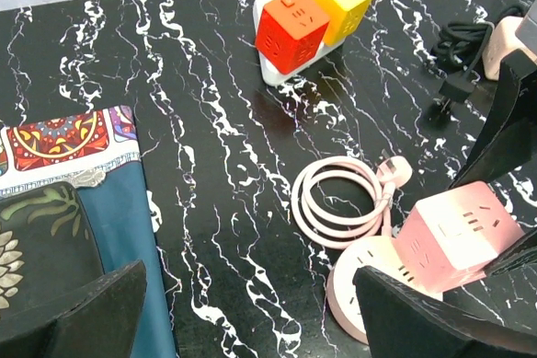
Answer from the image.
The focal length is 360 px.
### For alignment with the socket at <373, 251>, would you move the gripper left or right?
Right, no doubt.

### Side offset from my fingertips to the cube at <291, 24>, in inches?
Just about 1.5in right.

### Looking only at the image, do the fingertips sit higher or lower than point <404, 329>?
The fingertips are higher in the image.

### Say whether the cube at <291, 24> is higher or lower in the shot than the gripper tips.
In the shot, the cube at <291, 24> appears higher than the gripper tips.

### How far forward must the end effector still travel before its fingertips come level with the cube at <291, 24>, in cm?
34.1cm forward.

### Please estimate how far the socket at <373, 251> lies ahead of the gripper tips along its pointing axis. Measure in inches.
It's 4.7in.

